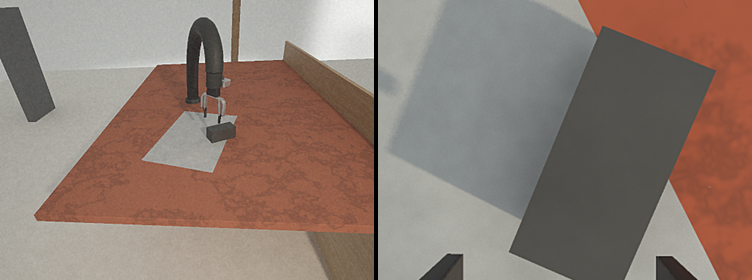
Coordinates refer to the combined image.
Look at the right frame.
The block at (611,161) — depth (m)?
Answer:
~0.169 m.
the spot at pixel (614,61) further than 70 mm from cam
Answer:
Yes.
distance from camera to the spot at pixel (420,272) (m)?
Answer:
~0.228 m.
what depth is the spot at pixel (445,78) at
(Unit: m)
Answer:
~0.220 m.
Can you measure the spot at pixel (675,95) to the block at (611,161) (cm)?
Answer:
~4.0 cm.
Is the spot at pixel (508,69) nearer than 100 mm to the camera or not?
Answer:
No.
